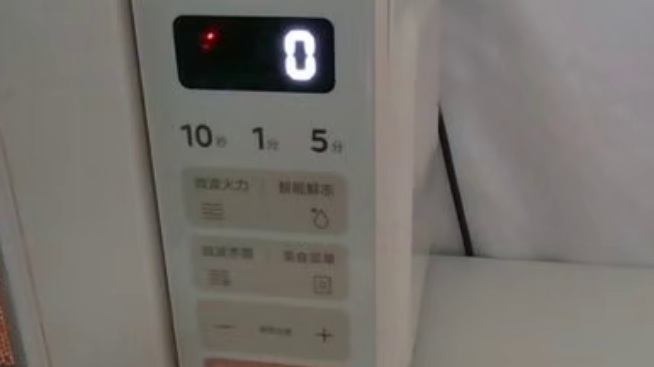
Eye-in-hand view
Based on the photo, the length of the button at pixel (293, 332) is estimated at 0.057 meters.
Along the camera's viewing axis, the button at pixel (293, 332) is 0.250 meters out.
